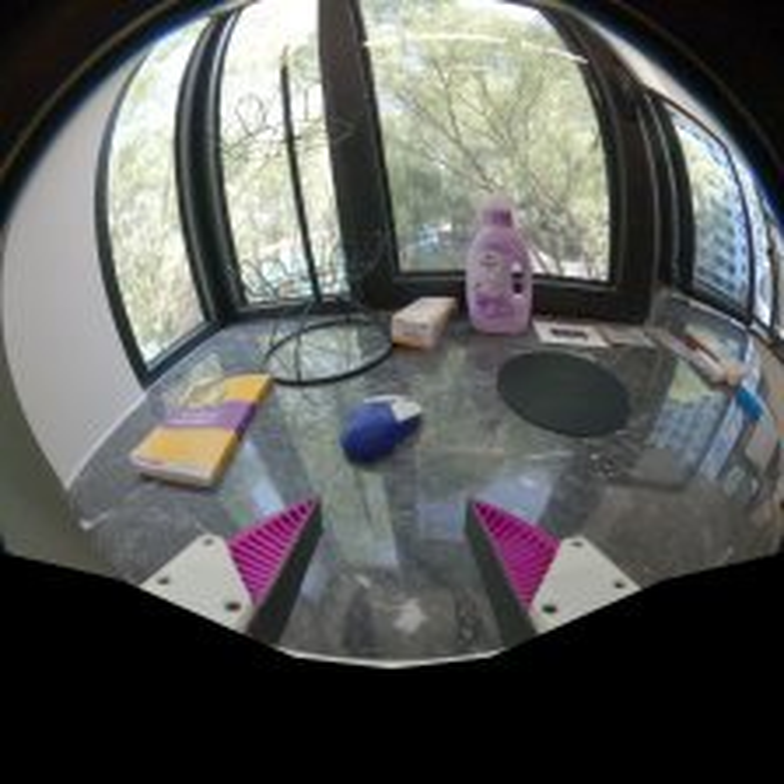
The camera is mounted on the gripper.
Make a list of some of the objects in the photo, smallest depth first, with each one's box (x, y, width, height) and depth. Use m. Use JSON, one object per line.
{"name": "blue computer mouse", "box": [340, 396, 80, 62], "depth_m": 0.328}
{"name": "yellow and purple book", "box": [130, 374, 143, 112], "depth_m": 0.364}
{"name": "round black mouse pad", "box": [497, 354, 133, 84], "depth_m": 0.388}
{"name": "purple detergent bottle", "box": [466, 192, 66, 140], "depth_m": 0.473}
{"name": "orange and white box", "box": [392, 298, 63, 52], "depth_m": 0.514}
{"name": "white card", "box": [532, 318, 77, 28], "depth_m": 0.562}
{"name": "black wire stand", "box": [262, 49, 134, 336], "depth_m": 0.578}

